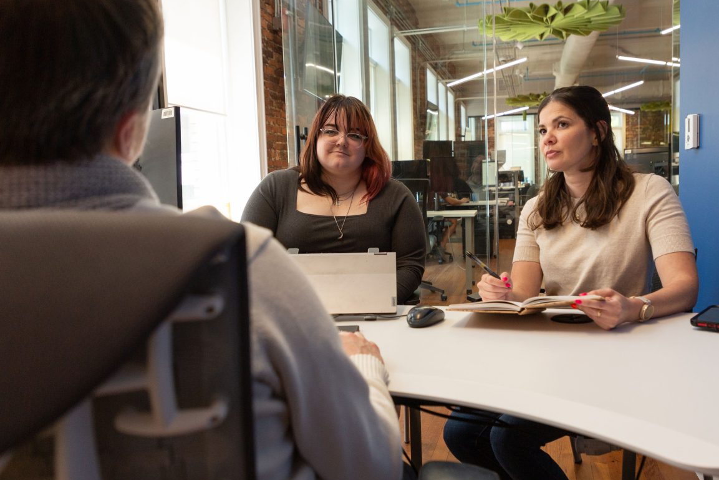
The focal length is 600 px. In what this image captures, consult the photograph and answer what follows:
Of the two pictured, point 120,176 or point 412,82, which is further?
point 412,82

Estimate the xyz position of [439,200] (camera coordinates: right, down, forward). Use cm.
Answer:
(75, -37, 556)

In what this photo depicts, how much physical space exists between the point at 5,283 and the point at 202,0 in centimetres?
539

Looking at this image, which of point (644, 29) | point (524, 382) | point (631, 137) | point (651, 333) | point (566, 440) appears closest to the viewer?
point (524, 382)

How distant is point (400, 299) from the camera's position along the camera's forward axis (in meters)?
2.09

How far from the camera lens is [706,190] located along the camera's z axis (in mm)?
2415

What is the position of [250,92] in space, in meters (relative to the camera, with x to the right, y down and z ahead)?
(-1.01, -1.37, 5.60)

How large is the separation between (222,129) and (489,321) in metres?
4.62

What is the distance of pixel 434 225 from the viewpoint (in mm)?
5600

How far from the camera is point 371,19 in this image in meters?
5.83

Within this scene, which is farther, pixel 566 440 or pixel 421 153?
pixel 421 153

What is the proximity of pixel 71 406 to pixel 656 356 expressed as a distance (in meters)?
1.10

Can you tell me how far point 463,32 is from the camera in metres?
5.57

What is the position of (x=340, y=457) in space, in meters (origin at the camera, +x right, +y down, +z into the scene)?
(-0.02, 0.24, 0.67)

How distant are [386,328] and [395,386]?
433mm

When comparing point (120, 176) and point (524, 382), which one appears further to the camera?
point (524, 382)

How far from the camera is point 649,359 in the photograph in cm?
116

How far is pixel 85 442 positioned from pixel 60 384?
0.28 feet

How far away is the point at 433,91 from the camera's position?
579 centimetres

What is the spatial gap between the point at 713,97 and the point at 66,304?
2.48m

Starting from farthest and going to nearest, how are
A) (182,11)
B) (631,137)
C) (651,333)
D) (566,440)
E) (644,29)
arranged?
(631,137) > (644,29) > (182,11) > (566,440) > (651,333)

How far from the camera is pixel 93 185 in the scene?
564mm

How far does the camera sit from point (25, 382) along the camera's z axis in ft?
1.47
